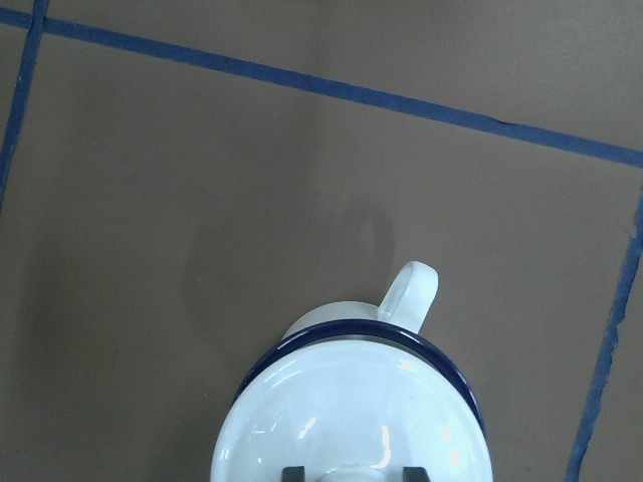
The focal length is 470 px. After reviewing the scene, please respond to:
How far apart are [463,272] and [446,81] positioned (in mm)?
118

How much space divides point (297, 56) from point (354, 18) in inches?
1.64

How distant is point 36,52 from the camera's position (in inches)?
11.73

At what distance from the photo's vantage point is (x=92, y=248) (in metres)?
0.30

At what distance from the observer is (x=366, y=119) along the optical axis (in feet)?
0.95

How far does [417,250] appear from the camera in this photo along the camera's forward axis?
292mm

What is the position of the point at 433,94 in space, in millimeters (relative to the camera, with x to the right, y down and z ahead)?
(69, -91, 288)

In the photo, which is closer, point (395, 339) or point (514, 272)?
point (395, 339)

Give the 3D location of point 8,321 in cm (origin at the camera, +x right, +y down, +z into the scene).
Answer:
(-20.4, 5.2, 30.3)

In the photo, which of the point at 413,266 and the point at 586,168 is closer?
the point at 413,266

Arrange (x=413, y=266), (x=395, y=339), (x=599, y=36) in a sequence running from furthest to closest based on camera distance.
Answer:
1. (x=599, y=36)
2. (x=413, y=266)
3. (x=395, y=339)

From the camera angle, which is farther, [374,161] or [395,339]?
[374,161]

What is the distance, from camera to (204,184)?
296mm

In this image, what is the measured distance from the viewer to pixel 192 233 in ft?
0.97

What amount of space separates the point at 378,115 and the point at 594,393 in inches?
8.64

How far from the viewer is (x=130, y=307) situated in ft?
0.98

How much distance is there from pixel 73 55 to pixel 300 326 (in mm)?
225

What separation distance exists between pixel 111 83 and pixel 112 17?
4.2cm

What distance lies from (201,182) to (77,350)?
136mm

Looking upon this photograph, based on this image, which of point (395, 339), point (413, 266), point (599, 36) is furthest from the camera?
point (599, 36)

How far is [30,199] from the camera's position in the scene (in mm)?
301

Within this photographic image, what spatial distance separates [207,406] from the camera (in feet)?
0.99

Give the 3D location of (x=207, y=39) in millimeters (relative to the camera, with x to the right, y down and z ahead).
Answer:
(-72, -128, 293)
